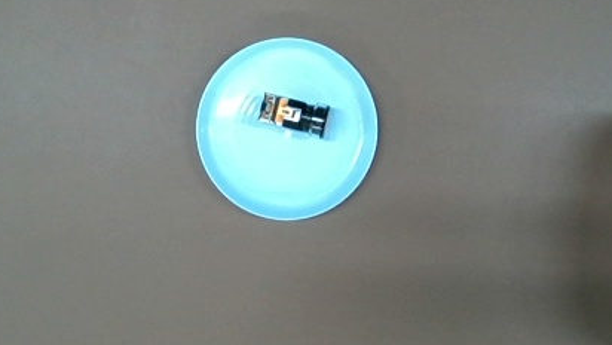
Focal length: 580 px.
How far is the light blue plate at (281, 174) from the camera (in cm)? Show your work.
Real span ≈ 18.7 cm
Edge pixels: (222, 193), (352, 63)
Span in pixels = √((352 - 222)² + (193 - 63)²) = 184 px
Depth = focal length · real span / span in pixels = 580 · 18.7 / 184 = 58.9 cm
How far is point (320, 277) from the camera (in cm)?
61.3
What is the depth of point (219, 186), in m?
0.587
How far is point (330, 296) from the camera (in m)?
0.614
